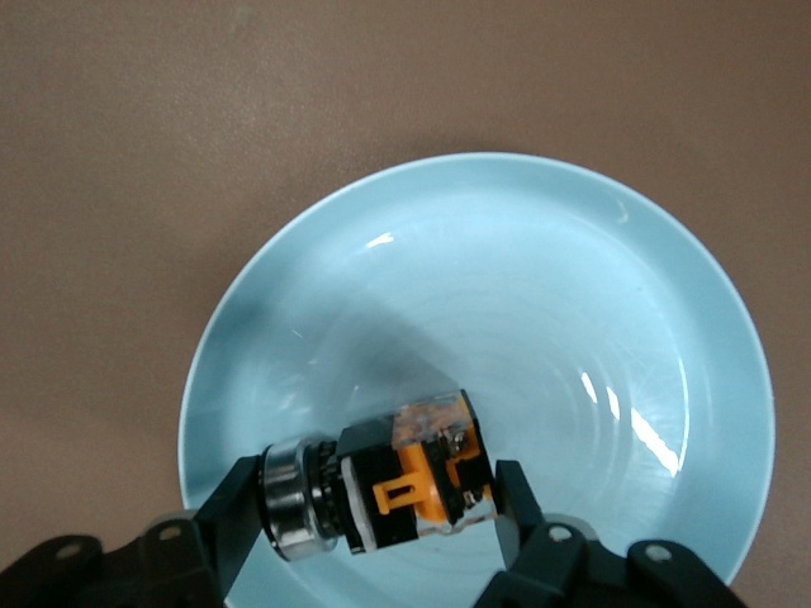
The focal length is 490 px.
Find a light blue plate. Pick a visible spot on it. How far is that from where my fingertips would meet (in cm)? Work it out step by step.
Where the fingertips would meet: pixel (378, 494), depth ≈ 16.4 cm
Light blue plate: pixel (522, 281), depth ≈ 16.2 cm
Ahead = object depth − fingertip depth = 16.2 − 16.4 = -0.2 cm
Right of the fingertips ≈ 4.8 cm
Down from the fingertips ≈ -7.1 cm
Total distance = √(ahead² + right² + down²) = √((-0.2)² + 4.8² + (-7.1)²) = 8.6 cm
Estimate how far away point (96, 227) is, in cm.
15.9
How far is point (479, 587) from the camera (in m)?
0.17
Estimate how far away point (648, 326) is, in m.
0.16
